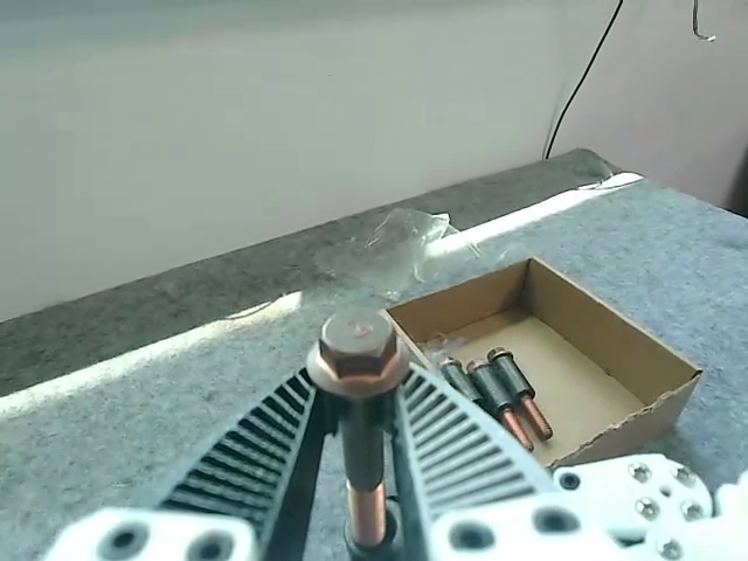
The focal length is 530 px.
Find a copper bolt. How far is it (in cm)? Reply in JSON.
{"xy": [535, 417], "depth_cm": 34.6}
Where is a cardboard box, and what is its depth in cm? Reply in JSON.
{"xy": [611, 385], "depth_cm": 38.4}
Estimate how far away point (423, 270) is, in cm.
49.9
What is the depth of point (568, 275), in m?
0.50
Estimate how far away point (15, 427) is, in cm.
35.4
